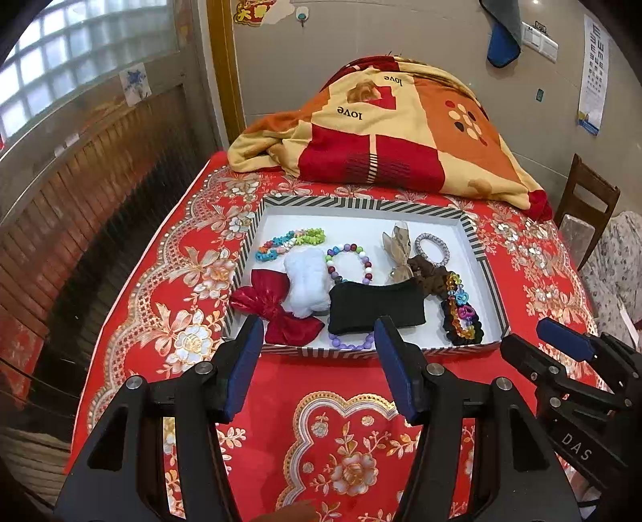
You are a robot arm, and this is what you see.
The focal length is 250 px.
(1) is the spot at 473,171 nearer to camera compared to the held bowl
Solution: I don't see the held bowl anywhere in the frame.
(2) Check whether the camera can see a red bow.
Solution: Yep
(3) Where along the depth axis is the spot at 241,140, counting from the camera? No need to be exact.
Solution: 18 inches
